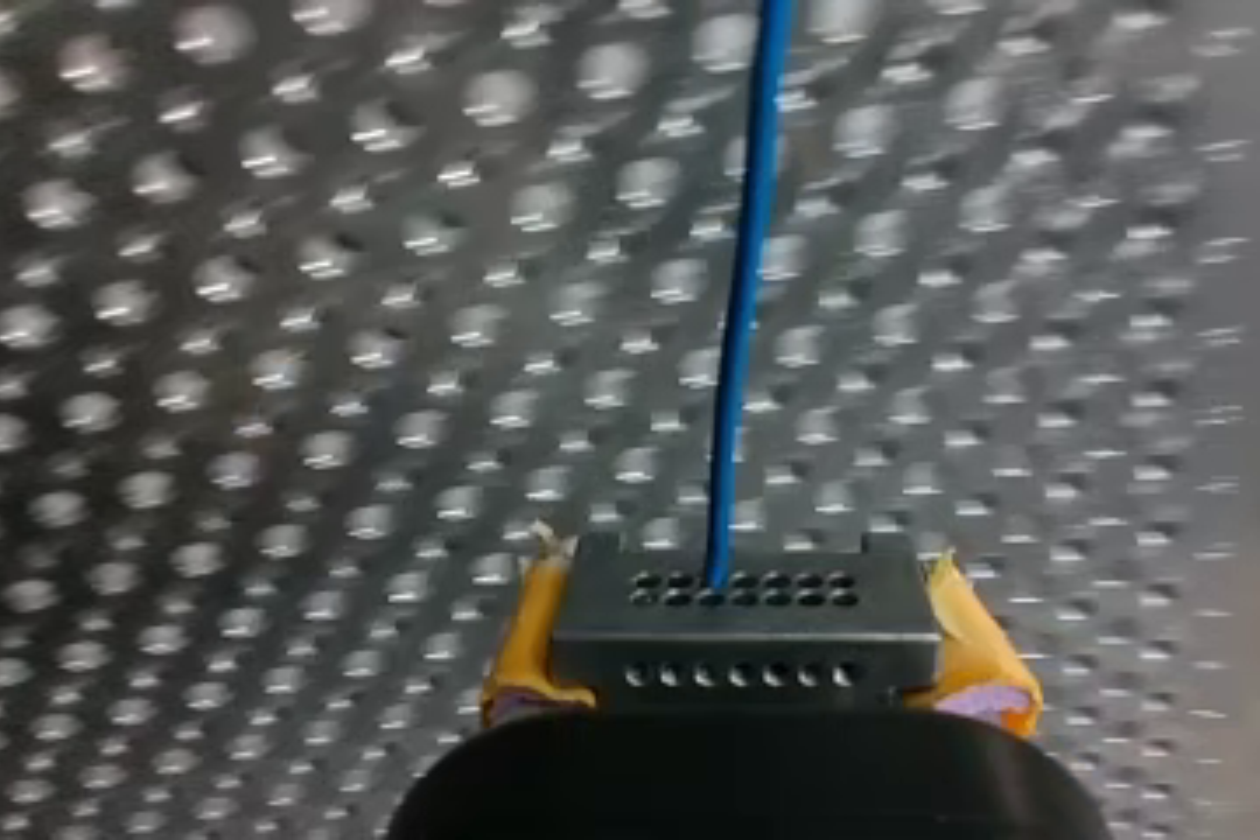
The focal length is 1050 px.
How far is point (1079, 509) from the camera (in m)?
0.239
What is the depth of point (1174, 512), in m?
0.242
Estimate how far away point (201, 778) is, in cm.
27.4
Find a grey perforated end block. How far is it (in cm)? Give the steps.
Position in the image: (817, 628)
Edge pixels: (558, 621), (932, 621)
Apparent size = 932 − 558 = 374 px
Real size ≈ 3.9 cm
Distance = focal length × real size / apparent size = 1050 × 3.9 / 374 = 10.9 cm
